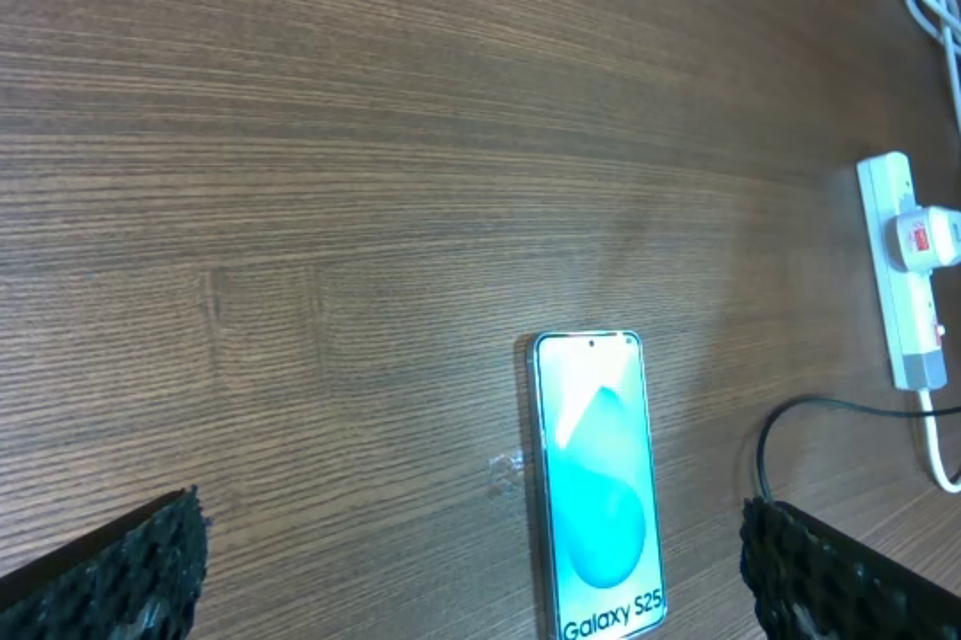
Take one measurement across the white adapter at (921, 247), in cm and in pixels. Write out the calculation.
Physical size ≈ 19.6 cm
Opposite edges: (906, 157), (944, 385)
Size in pixels = √((944 − 906)² + (385 − 157)²) = 231 px
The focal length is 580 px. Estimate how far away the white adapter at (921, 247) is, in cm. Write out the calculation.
Distance = focal length × physical size ÷ size in pixels = 580 × 19.6 ÷ 231 = 49.2 cm
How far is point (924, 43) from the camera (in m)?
0.635
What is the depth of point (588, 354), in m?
0.278
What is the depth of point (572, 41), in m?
0.315
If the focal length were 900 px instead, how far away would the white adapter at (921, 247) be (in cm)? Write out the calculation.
Distance = focal length × physical size ÷ size in pixels = 900 × 19.6 ÷ 231 = 76.4 cm
